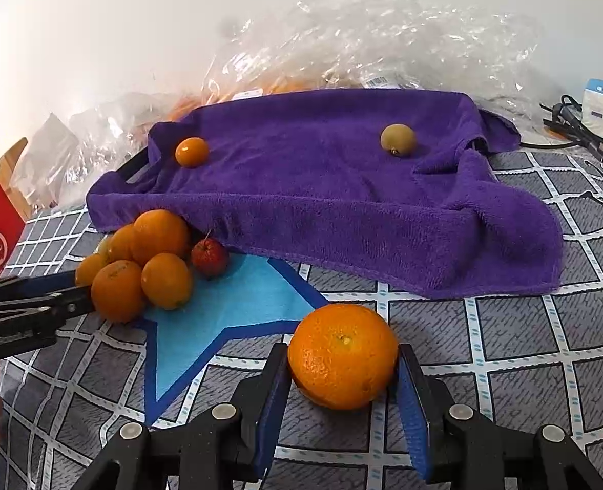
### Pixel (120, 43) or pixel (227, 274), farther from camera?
Looks like pixel (120, 43).

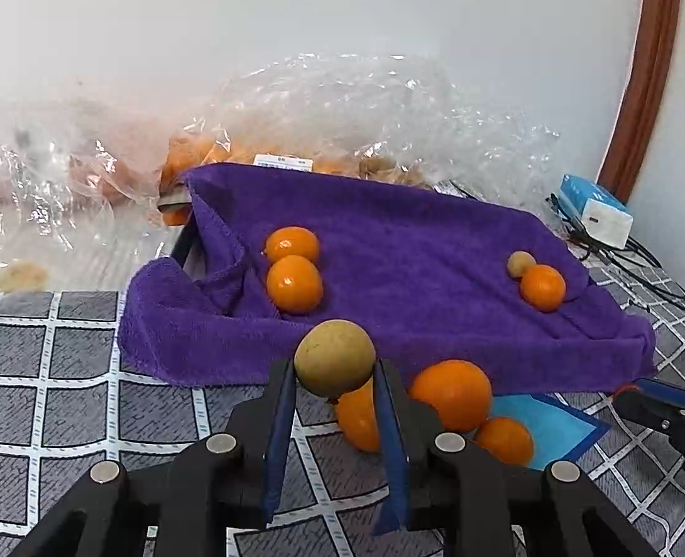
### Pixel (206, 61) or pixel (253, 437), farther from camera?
Looks like pixel (206, 61).

